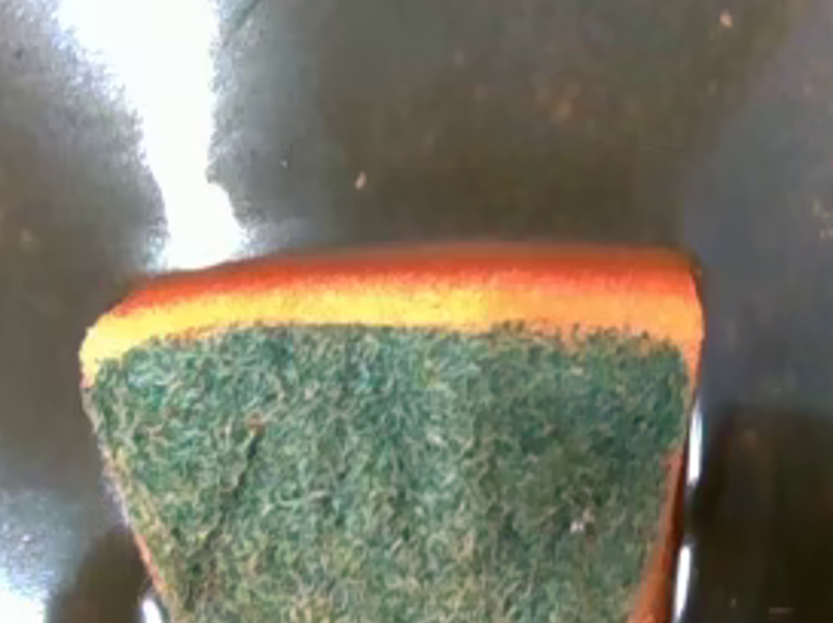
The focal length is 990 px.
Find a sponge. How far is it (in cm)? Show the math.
Position in the image: (389, 419)
Edge pixels: (163, 598), (666, 598)
Span in pixels = 666 - 163 = 503 px
True span ≈ 4.7 cm
Distance = focal length * true span / span in pixels = 990 * 4.7 / 503 = 9.3 cm
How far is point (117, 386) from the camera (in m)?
0.089
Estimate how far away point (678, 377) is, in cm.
8.6
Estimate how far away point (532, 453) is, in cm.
8.8
